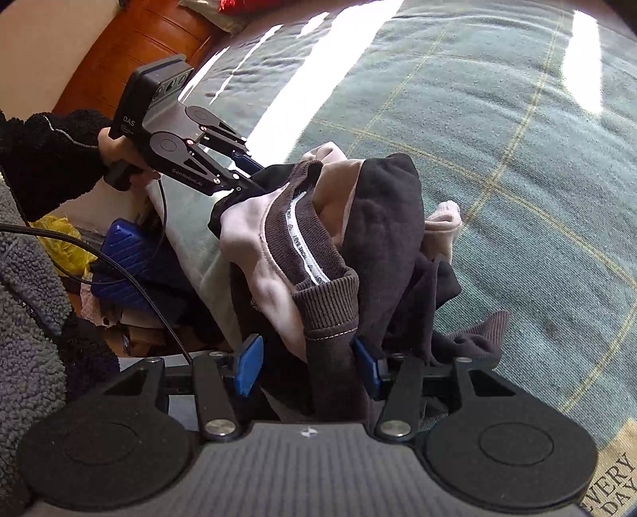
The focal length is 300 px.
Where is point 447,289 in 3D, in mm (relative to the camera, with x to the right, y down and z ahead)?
(85, 10, 169)

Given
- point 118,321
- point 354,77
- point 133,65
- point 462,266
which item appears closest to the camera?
point 462,266

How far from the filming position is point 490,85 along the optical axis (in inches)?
8.55

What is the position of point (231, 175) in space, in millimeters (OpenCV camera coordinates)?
(-81, -103, 290)

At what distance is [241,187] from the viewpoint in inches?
11.85

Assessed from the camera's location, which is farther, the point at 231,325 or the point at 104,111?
the point at 104,111

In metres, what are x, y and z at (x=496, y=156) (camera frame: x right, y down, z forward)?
(0.161, -0.100, 0.204)

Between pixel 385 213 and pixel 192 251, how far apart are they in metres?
0.420

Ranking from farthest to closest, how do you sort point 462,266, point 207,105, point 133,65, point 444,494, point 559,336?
1. point 133,65
2. point 207,105
3. point 462,266
4. point 559,336
5. point 444,494

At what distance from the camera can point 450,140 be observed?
235 millimetres

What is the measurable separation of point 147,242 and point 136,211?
41.9 cm

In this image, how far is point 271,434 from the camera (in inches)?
2.15

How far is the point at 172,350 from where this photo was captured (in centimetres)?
138.5

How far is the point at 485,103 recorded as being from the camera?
0.219 metres

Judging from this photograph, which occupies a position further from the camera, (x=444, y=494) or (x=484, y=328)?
(x=484, y=328)

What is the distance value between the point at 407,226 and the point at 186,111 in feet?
0.947

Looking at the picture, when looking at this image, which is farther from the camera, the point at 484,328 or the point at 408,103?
the point at 408,103

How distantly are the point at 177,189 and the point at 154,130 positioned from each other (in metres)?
0.425

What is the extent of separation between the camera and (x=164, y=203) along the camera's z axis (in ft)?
2.150

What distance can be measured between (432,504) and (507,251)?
0.676 feet

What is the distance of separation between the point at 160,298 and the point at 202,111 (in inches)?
41.00

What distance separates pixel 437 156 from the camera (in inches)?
9.47

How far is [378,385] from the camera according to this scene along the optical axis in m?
0.089
